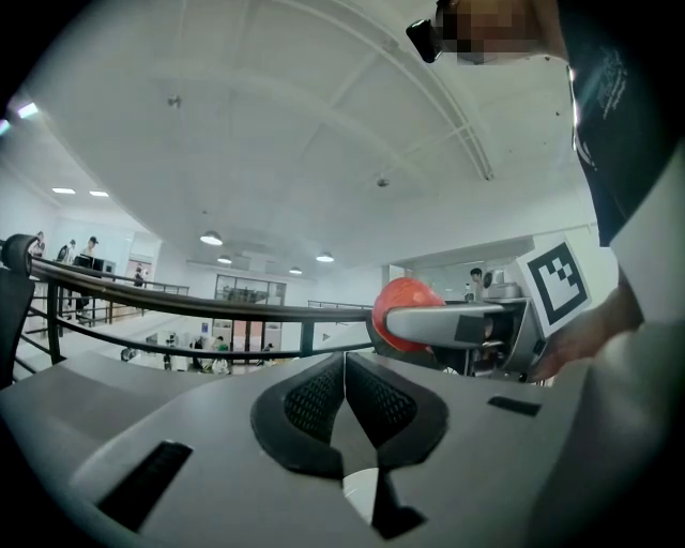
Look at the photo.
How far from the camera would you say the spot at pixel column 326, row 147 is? 2.45 m
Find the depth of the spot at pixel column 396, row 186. 3.32 m
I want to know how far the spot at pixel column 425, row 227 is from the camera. 3.52 m
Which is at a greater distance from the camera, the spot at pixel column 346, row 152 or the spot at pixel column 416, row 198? the spot at pixel column 416, row 198
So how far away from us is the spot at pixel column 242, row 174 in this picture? 2.90 m
